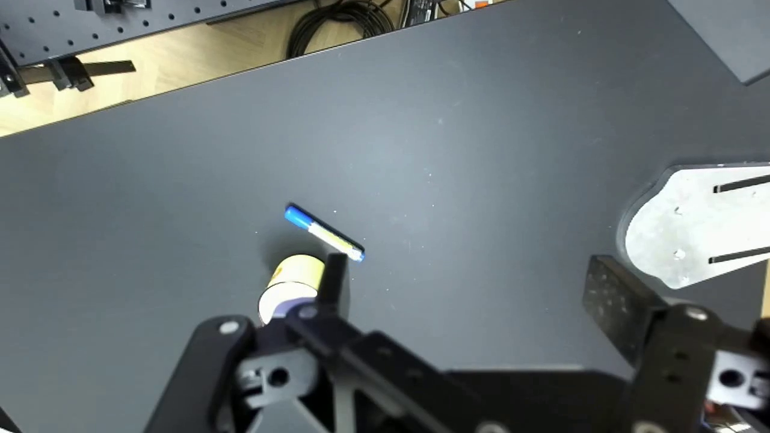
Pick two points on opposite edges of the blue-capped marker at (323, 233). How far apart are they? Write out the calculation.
True size ≈ 13.3 cm
Edges: (285, 209), (362, 259)
Size in pixels = √((362 − 285)² + (259 − 209)²) = 92 px
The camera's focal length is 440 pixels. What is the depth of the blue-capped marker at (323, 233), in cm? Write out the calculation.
Distance = focal length × true size ÷ size in pixels = 440 × 13.3 ÷ 92 = 63.6 cm
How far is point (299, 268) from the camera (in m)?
0.621
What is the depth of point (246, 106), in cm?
57.1
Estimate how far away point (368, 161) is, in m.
0.602
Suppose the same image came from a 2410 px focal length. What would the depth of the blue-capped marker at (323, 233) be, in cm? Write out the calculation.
Distance = focal length × true size ÷ size in pixels = 2410 × 13.3 ÷ 92 = 348.4 cm
